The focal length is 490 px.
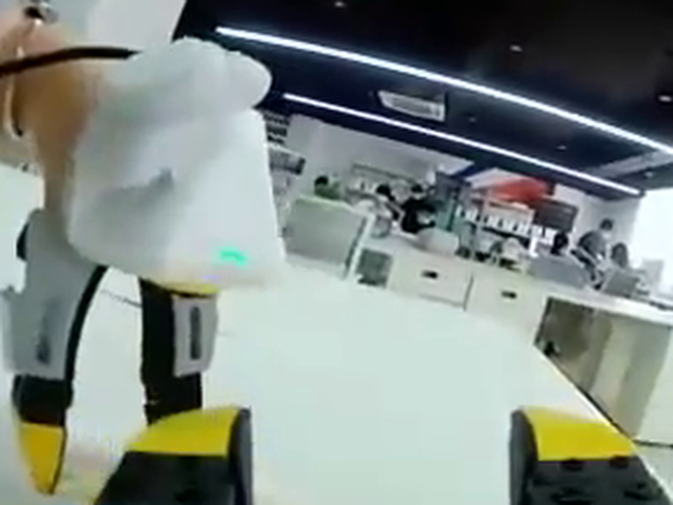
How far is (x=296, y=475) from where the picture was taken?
278 mm

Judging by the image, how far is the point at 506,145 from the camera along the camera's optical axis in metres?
4.761

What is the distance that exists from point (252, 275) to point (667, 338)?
2882 mm

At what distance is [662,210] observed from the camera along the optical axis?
183.09 inches

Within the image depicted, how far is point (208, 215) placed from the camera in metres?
0.154

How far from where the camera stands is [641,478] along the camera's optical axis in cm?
7.3

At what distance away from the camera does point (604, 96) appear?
161.04 inches

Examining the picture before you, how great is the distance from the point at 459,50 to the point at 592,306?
106.49 inches

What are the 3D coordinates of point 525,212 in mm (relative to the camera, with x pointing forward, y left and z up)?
(4672, -1892, 378)

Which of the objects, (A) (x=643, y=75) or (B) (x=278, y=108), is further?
(B) (x=278, y=108)

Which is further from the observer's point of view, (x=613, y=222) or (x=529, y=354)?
(x=613, y=222)

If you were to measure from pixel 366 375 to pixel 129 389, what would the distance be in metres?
0.258

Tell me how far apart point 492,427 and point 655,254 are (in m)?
5.428

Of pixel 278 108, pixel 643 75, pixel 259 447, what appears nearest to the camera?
pixel 259 447

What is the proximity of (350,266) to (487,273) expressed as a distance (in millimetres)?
802

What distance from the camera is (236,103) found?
0.495ft

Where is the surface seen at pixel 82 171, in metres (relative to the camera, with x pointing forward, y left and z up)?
(0.148, 0.086, 0.025)

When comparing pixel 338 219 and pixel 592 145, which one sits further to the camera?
pixel 592 145

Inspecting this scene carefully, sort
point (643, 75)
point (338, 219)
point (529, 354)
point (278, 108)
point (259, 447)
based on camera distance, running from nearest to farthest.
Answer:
point (259, 447), point (529, 354), point (338, 219), point (643, 75), point (278, 108)

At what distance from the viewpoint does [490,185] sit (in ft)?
15.689

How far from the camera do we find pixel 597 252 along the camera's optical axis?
4519 mm

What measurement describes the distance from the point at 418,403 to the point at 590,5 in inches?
137.46

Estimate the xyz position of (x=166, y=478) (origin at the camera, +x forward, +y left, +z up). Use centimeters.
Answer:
(8.0, 3.2, -4.2)
